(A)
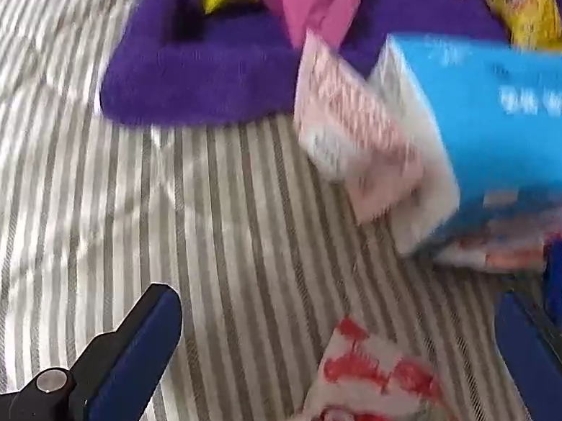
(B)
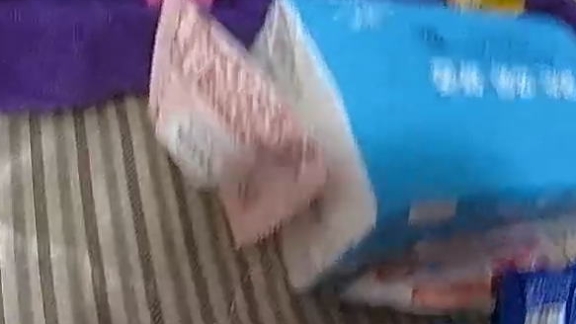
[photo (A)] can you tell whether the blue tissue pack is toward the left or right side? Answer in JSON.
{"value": "right"}

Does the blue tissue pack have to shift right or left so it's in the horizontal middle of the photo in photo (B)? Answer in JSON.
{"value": "left"}

